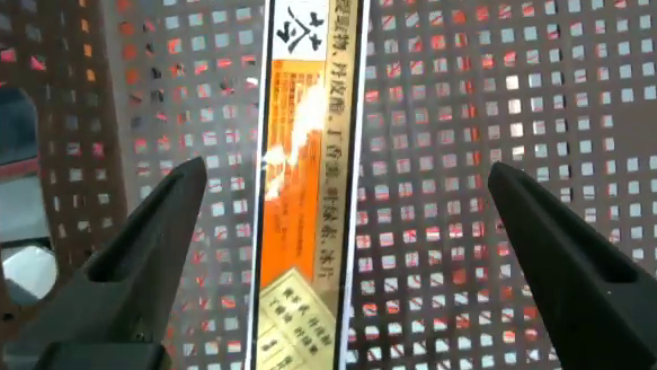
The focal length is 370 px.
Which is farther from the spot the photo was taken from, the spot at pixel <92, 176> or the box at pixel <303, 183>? The spot at pixel <92, 176>.
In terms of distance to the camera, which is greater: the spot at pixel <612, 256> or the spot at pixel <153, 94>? The spot at pixel <153, 94>.
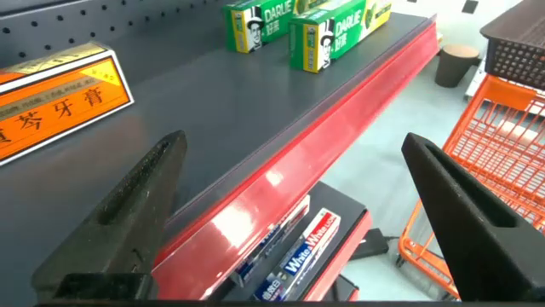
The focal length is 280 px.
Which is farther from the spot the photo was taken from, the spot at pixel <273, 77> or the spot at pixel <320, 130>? The spot at pixel <273, 77>.
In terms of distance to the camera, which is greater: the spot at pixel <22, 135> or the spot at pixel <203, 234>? The spot at pixel <22, 135>.
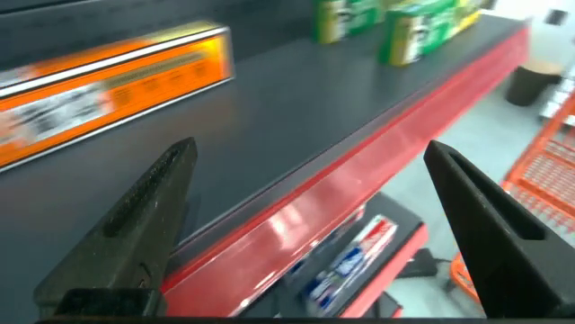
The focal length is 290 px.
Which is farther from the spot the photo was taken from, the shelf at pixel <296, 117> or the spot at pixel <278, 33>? The spot at pixel <278, 33>.
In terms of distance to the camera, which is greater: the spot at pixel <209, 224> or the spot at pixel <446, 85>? The spot at pixel <446, 85>.
